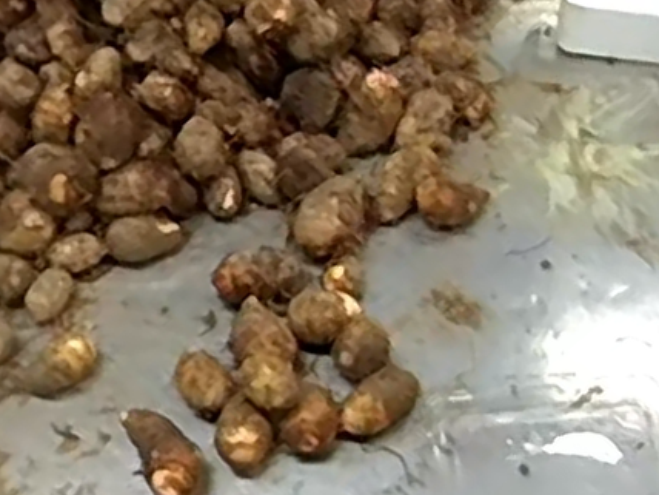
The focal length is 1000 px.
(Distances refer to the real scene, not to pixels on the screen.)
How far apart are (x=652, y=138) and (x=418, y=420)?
353 mm

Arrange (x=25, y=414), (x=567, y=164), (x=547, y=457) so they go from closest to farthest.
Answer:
1. (x=547, y=457)
2. (x=25, y=414)
3. (x=567, y=164)

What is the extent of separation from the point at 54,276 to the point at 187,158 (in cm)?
14.5

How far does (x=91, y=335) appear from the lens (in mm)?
822

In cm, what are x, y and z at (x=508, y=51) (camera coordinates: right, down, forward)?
(18.1, -19.7, 99.7)

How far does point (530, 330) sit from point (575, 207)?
134mm

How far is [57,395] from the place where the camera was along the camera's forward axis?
0.783 m

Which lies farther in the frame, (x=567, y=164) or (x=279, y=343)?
(x=567, y=164)

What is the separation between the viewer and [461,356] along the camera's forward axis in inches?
30.37

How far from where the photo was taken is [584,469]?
2.278ft

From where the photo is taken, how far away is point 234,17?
0.866m

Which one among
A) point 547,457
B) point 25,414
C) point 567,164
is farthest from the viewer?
point 567,164

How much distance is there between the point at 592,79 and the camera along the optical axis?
945mm

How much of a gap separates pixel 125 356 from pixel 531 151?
0.397 meters

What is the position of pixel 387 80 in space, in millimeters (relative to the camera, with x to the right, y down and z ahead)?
(51, -147, 879)

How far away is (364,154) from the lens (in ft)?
2.998

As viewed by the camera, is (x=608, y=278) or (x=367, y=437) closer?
(x=367, y=437)

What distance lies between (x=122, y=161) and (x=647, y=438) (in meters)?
0.477

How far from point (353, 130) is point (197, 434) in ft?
1.025

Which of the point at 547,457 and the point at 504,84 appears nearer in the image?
the point at 547,457

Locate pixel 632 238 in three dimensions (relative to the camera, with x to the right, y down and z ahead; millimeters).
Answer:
(252, -8, 820)

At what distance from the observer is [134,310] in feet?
2.736

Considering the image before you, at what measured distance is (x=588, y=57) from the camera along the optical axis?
962 millimetres
